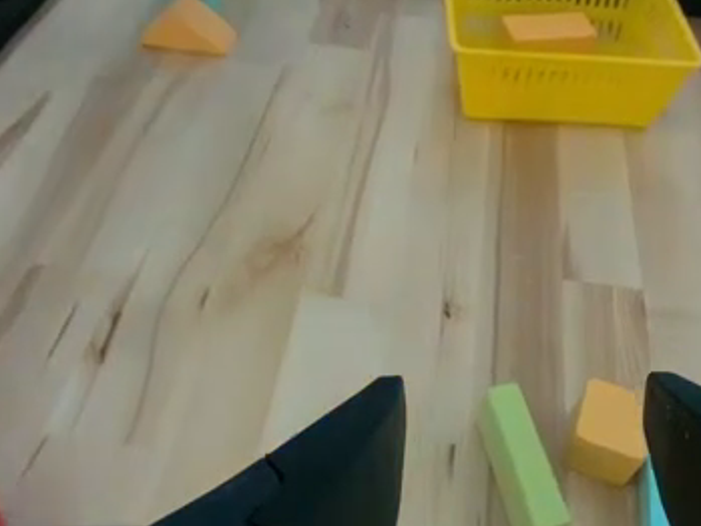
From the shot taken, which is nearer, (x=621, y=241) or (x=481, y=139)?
(x=621, y=241)

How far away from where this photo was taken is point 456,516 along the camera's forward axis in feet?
0.835

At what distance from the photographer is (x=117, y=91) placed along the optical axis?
1.420 feet

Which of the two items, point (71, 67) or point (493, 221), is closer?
point (493, 221)

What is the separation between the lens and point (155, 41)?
461 millimetres

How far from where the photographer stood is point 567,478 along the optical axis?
0.857 ft

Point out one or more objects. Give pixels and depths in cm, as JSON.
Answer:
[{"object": "yellow-green bar", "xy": [523, 466], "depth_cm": 23.8}, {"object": "orange cube", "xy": [611, 428], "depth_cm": 24.4}]

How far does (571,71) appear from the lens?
14.68 inches

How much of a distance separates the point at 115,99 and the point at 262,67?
91 millimetres

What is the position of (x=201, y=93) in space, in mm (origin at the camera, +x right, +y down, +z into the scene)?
(-90, -105, 432)

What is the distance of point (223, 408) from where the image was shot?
11.43 inches

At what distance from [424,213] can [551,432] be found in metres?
0.142

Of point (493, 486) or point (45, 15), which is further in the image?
point (45, 15)

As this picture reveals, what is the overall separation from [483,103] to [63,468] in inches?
11.55

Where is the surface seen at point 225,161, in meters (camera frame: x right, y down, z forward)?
(-0.068, -0.057, 0.391)

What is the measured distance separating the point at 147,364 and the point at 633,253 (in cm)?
25.2

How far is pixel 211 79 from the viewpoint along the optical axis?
0.441m

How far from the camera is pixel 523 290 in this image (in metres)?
0.326
